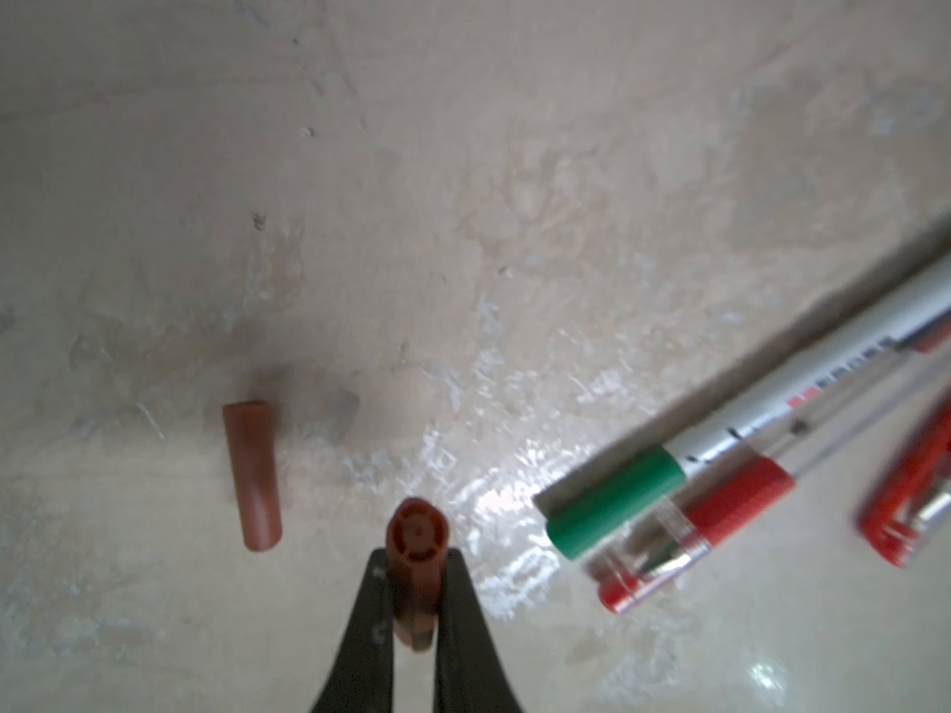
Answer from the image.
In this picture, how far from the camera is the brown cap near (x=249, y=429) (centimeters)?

~10.8 centimeters

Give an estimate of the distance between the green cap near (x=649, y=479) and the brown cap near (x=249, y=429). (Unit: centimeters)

~11.4 centimeters

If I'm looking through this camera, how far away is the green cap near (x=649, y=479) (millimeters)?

~116 millimeters

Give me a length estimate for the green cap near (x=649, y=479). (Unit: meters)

~0.042 meters

